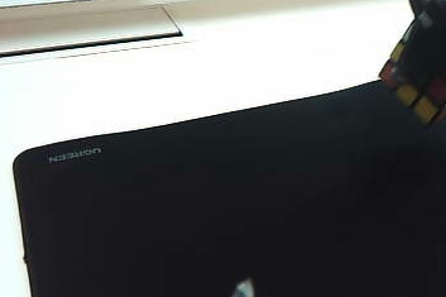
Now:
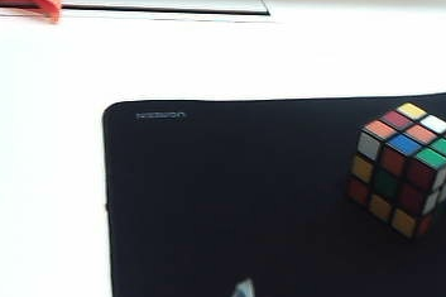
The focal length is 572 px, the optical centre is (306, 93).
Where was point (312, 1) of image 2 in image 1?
[224, 15]
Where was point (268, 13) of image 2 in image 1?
[180, 33]
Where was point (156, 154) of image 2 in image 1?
[73, 196]
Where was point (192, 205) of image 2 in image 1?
[116, 240]
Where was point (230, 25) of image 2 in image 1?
[142, 52]
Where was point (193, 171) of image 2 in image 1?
[115, 206]
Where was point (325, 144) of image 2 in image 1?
[248, 155]
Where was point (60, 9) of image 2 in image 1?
out of view
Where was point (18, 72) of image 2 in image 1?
out of view
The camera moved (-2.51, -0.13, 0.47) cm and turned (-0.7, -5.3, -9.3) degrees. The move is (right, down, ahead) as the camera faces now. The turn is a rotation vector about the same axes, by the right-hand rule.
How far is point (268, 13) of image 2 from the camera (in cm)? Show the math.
Same point in image 1: (180, 33)
Lens distortion: small
Corrected for the turn = (180, 33) rotated by (0.7, 5.3, 9.3) degrees = (246, 12)
Disparity in x = 246 - 268 = -22 px
Pixels from centre = 246 - 306 = -60 px
Depth = (focal length · move right - pixels from centre · move ahead) / disparity = (572 · (-2.51) - (-60) · 0.47) / (-22) = (-1435.72 - (-28.2)) / (-22) = -1407.52 / (-22) = 64.0 cm
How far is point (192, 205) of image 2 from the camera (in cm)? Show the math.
Same point in image 1: (116, 240)
Lens distortion: small
Corrected for the turn = (116, 240) rotated by (0.7, 5.3, 9.3) degrees = (154, 201)
Disparity in x = 154 - 192 = -38 px
Pixels from centre = 154 - 306 = -152 px
Depth = (focal length · move right - pixels from centre · move ahead) / disparity = (572 · (-2.51) - (-152) · 0.47) / (-38) = (-1435.72 - (-71.44)) / (-38) = -1364.28 / (-38) = 35.9 cm
